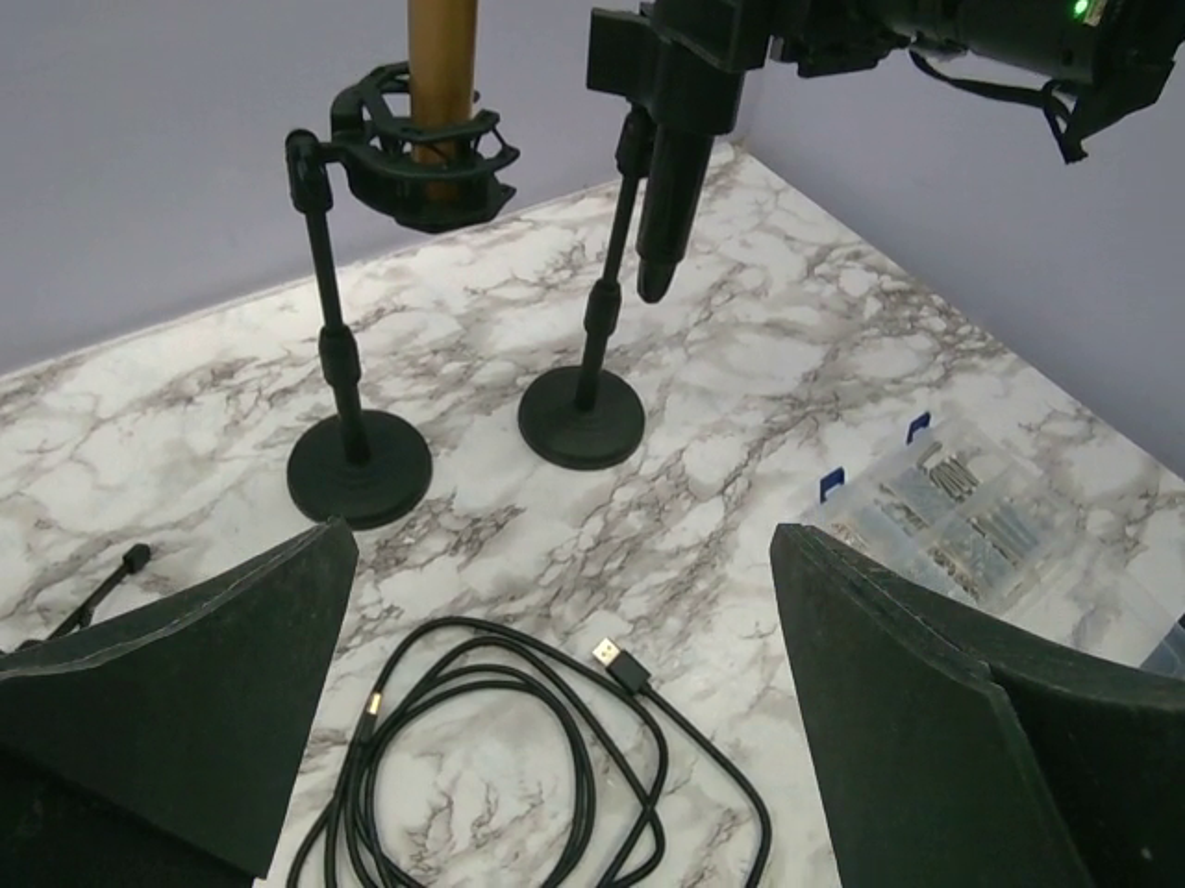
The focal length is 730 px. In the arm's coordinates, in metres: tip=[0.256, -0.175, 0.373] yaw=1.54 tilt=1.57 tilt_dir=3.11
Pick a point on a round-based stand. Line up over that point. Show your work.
Round-based stand: pixel (376, 491)
Where the gripper would land: (505, 868)
Error right in the picture: about -0.117 m
Error up in the picture: about 0.247 m
Picture right, in the arm's axes = (cos(yaw), sin(yaw)) = (cos(1.54), sin(1.54)) = (0.031, 1.000)
Picture up, in the arm's axes = (-sin(yaw), cos(yaw)) = (-1.000, 0.031)
Move = error right * picture right + error up * picture up = -0.117 * (0.031, 1.000) + 0.247 * (-1.000, 0.031) = (-0.251, -0.109) m
Goal = tip + move = (0.256, -0.175) + (-0.251, -0.109) = (0.005, -0.284) m
Length of the move = sqrt((-0.251)^2 + (-0.109)^2) = 0.274 m
Lined up already (within 0.02 m)? 0.274 >= 0.02, so no
